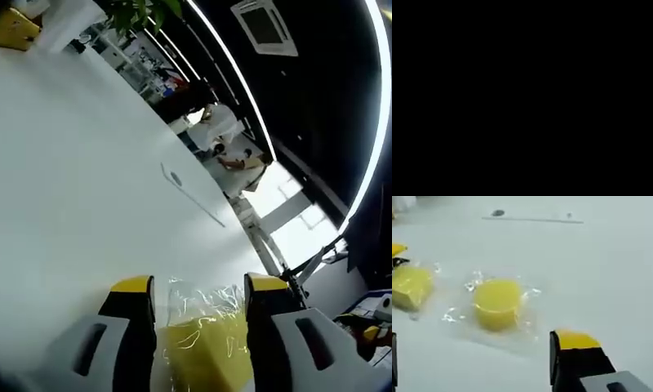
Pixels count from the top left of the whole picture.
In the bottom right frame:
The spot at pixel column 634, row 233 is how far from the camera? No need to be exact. The camera sees the spot at pixel column 634, row 233 at a depth of 450 millimeters.
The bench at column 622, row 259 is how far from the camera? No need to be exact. The camera sees the bench at column 622, row 259 at a depth of 396 millimeters.
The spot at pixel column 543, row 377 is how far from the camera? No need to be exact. The camera sees the spot at pixel column 543, row 377 at a depth of 262 millimeters.
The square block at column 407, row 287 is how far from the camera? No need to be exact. The camera sees the square block at column 407, row 287 at a depth of 326 millimeters.
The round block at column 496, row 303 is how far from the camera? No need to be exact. The camera sees the round block at column 496, row 303 at a depth of 304 millimeters.
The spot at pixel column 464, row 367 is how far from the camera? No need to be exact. The camera sees the spot at pixel column 464, row 367 at a depth of 274 millimeters.
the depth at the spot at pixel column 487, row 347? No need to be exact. The range from the camera to the spot at pixel column 487, row 347 is 296 millimeters.
